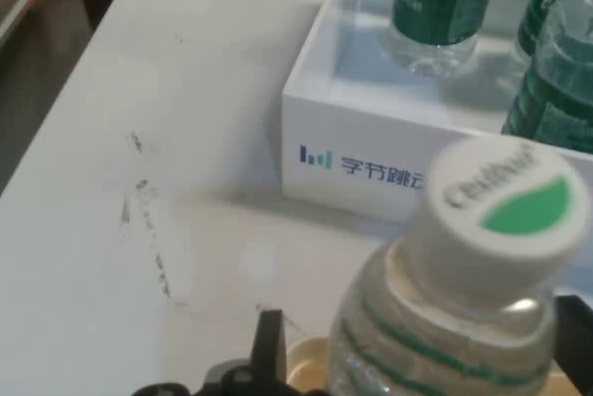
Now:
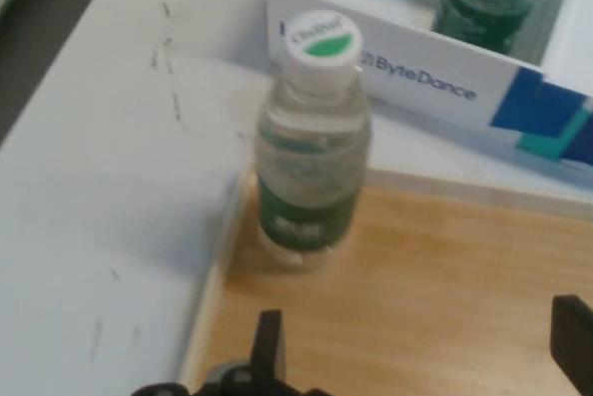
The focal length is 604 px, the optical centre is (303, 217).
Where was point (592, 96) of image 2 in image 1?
out of view
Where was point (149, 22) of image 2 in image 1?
[115, 161]
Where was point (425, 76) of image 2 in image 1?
hidden
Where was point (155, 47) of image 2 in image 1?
[126, 193]
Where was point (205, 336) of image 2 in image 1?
out of view
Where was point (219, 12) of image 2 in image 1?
[208, 139]
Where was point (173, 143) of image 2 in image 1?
[163, 331]
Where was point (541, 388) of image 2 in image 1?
out of view
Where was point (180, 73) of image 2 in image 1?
[164, 225]
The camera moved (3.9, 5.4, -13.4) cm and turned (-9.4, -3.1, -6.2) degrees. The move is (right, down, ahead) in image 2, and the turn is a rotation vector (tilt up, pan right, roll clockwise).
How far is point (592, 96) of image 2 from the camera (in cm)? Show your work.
Match in image 1: out of view, so can't triangulate
Depth by eye: about 38.8 cm
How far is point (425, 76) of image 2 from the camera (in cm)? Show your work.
Match in image 1: hidden, so can't triangulate
Depth by eye: about 43.2 cm
